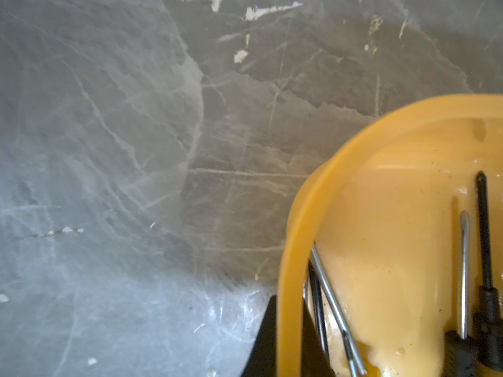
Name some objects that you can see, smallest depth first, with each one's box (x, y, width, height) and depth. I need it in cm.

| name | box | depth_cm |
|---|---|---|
| silver metal rod | [311, 244, 56, 132] | 11.4 |
| silver metal rod | [458, 211, 12, 129] | 12.6 |

